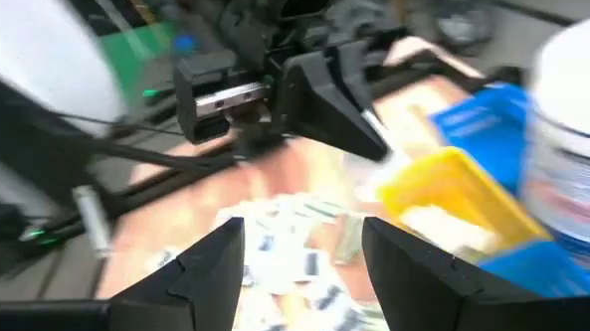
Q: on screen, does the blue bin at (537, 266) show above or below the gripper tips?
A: below
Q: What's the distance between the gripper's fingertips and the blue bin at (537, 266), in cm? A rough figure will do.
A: 30
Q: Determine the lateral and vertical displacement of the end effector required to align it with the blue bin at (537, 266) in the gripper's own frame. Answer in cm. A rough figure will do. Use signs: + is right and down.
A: [23, 13]
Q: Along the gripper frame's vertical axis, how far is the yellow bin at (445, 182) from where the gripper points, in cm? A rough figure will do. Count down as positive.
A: 10
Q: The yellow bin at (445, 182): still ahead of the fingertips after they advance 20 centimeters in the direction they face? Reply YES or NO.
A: YES
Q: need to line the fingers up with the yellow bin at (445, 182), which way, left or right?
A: right
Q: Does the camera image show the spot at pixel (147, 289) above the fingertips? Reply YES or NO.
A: NO
